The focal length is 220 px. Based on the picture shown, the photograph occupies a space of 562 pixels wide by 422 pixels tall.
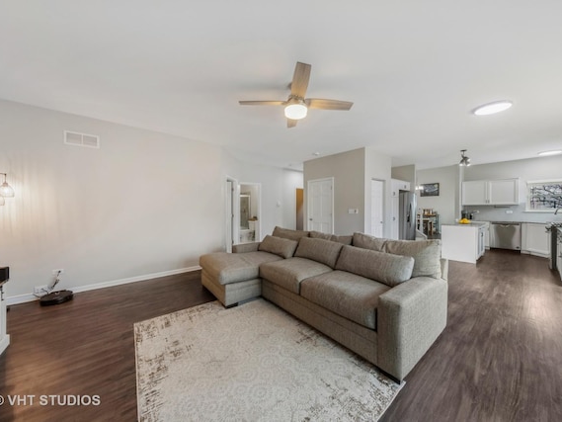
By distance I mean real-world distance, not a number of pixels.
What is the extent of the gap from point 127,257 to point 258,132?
3.04 meters

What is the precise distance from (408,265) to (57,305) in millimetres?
4221

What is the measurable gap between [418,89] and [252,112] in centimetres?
199

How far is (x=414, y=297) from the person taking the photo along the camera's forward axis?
1773 mm

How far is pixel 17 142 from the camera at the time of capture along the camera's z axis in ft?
9.26

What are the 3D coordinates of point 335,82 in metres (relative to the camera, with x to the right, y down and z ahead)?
(0.56, -1.33, 2.33)

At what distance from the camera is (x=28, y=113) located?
287 centimetres

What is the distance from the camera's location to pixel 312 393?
5.07ft

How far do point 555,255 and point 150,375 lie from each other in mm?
7226

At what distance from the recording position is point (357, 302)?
1.90 metres

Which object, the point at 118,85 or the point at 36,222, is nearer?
the point at 118,85

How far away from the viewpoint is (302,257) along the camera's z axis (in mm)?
3266

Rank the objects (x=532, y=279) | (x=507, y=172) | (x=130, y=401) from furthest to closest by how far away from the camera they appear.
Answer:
(x=507, y=172), (x=532, y=279), (x=130, y=401)

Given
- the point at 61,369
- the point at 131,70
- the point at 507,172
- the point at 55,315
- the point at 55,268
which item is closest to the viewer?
the point at 61,369

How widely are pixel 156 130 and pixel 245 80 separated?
2.37 meters

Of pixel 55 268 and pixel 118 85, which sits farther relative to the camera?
pixel 55 268

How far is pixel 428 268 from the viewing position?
2.22 metres

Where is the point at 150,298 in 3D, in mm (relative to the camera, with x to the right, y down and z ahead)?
(-1811, 1223, 3029)

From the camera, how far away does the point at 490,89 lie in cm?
250

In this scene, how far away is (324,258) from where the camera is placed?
116 inches

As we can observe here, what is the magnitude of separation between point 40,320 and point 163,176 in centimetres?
247

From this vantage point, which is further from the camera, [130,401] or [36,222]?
[36,222]

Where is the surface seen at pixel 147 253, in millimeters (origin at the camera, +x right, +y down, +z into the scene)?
(-2331, 746, 3811)
